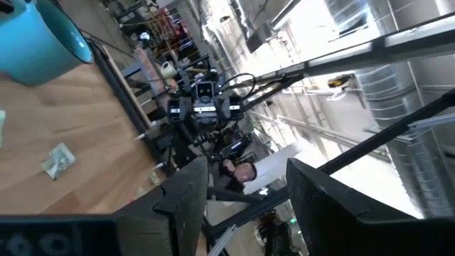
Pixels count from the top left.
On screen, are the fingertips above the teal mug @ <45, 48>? No.
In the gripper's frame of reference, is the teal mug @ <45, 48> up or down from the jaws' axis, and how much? The gripper should go 5.4cm up.
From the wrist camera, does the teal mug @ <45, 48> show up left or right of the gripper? My answer: left.
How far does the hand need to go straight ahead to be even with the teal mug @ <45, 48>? The teal mug @ <45, 48>: 24.7cm.
